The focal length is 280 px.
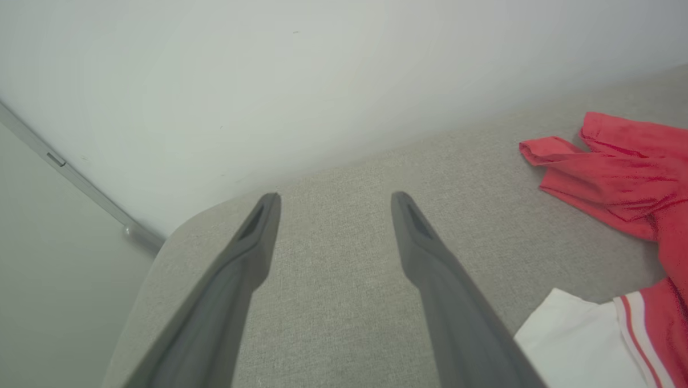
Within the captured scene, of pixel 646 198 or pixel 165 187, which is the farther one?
pixel 165 187

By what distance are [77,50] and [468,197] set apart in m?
0.64

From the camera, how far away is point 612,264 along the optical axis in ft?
0.71

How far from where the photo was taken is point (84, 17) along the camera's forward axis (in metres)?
0.41

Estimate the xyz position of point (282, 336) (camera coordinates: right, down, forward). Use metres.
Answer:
(-0.056, 0.131, 0.261)

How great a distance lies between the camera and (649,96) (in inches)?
13.67

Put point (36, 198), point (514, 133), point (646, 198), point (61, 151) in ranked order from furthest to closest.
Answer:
point (61, 151) > point (36, 198) > point (514, 133) > point (646, 198)

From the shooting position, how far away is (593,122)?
0.30m

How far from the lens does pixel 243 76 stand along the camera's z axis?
0.50 meters

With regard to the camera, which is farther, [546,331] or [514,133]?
[514,133]

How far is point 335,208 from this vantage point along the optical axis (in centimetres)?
36.1

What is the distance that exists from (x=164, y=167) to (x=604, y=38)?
0.95 metres

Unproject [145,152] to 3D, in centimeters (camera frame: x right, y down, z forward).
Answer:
(-41.8, -8.6, 58.0)

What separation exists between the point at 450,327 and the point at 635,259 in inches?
10.32

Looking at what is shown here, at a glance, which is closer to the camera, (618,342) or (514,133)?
(618,342)

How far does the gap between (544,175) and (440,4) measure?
1.120 feet

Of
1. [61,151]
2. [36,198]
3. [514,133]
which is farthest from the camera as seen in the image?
[61,151]

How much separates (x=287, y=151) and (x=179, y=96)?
227 millimetres

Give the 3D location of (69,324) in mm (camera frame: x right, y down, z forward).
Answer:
(-512, 244, 505)

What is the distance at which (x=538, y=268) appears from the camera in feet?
0.77

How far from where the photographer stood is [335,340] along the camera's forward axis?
24.4 centimetres

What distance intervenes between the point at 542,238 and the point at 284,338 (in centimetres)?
25.2

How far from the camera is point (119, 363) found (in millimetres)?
305
